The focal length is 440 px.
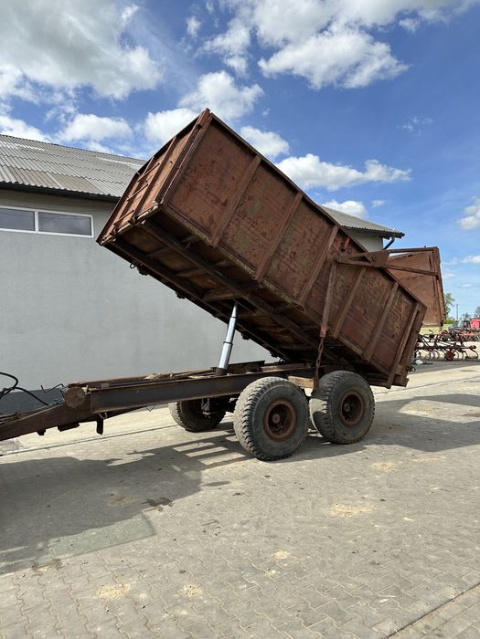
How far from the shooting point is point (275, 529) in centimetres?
394

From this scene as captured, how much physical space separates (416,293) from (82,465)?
280 inches

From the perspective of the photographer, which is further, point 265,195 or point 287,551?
point 265,195

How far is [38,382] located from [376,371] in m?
7.21

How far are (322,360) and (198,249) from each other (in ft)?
9.95

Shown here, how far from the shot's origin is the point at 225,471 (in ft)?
18.4

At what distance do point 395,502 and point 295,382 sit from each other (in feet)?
8.36

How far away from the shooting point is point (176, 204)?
5.00 metres

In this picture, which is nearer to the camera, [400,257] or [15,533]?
[15,533]

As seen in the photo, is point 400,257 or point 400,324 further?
point 400,257

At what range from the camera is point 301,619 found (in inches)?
107

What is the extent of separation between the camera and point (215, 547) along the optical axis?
3658mm

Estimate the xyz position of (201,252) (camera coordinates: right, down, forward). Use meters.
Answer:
(-0.50, -0.88, 5.75)

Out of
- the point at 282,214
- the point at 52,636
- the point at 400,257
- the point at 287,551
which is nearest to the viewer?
the point at 52,636

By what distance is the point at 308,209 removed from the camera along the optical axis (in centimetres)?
611

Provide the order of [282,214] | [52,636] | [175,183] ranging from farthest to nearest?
[282,214] → [175,183] → [52,636]

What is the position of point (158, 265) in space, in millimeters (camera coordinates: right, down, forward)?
(-1213, -811, 6559)

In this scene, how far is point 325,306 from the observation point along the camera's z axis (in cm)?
629

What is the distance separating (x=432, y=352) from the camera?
81.8 feet

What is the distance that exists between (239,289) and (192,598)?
3937mm

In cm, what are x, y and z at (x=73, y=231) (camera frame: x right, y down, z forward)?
(-392, -208, 1038)

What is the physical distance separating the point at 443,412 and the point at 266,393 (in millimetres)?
5171

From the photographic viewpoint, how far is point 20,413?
5.19 m
